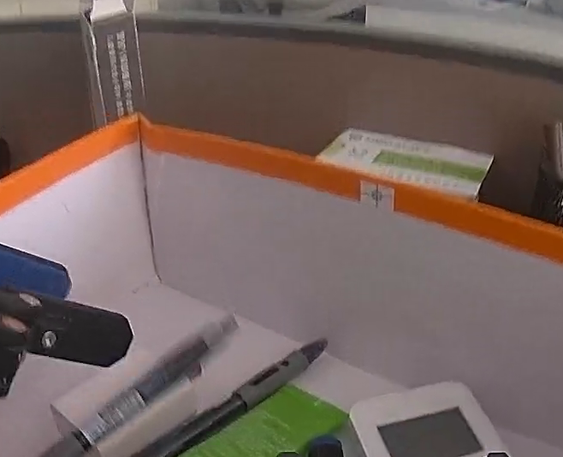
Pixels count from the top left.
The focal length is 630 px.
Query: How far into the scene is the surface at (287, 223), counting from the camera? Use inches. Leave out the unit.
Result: 11.2
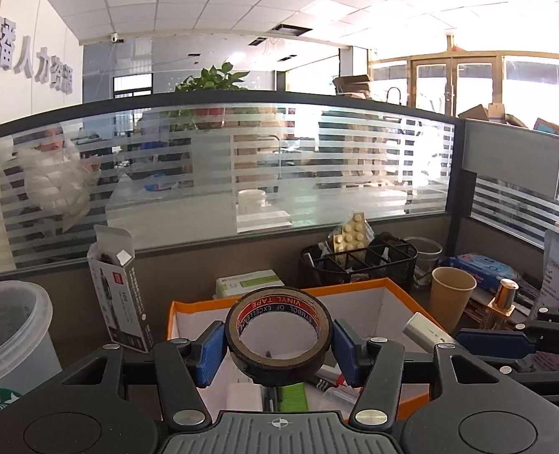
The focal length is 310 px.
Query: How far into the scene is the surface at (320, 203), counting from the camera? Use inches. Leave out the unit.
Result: 20.2
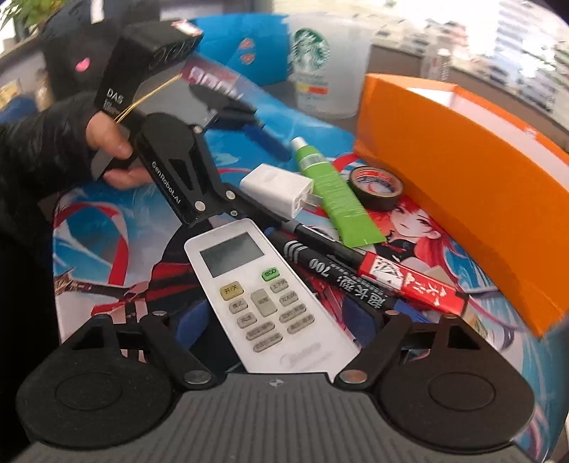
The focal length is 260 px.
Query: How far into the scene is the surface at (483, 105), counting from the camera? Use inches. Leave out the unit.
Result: 10.0
